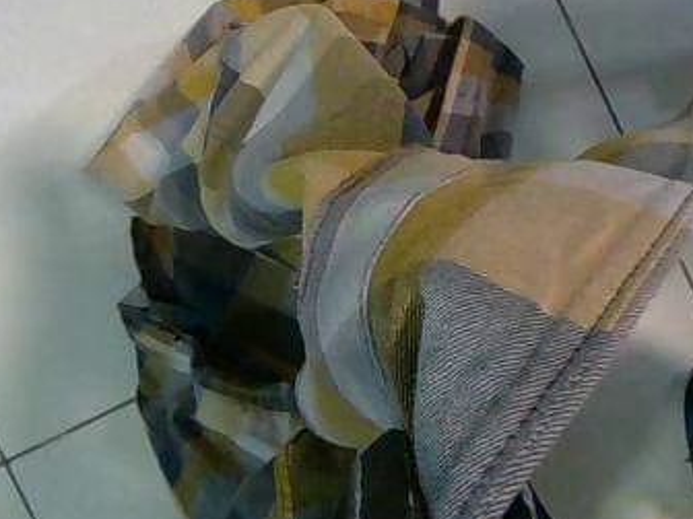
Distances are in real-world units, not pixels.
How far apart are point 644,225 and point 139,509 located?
0.680 meters

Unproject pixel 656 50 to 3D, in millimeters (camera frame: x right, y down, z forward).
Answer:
(259, -173, 706)

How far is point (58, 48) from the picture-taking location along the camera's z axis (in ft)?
2.358

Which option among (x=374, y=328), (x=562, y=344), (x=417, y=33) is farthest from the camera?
(x=417, y=33)

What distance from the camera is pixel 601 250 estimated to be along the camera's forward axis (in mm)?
82

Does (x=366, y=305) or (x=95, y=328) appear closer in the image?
(x=366, y=305)

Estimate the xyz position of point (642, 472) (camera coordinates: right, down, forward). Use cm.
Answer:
(24.7, 17.8, 67.2)

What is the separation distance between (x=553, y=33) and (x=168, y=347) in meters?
0.407

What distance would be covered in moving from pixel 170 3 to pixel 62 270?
9.39 inches

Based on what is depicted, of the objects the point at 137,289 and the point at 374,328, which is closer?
the point at 374,328

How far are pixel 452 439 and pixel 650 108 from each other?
2.246 ft

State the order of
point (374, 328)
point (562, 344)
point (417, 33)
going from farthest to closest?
point (417, 33) > point (374, 328) > point (562, 344)

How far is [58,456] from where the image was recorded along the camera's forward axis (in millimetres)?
703

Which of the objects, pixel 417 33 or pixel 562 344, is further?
pixel 417 33

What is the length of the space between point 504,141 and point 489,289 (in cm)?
55.3

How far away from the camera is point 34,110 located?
718mm

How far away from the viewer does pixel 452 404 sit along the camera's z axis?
81mm

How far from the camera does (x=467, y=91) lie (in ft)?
1.990

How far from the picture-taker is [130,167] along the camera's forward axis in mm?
670

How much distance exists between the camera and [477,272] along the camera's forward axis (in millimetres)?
86

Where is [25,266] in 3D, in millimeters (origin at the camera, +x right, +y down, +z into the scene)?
(-268, 8, 714)

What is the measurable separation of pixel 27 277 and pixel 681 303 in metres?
0.548

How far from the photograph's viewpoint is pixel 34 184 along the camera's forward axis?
71.6 cm
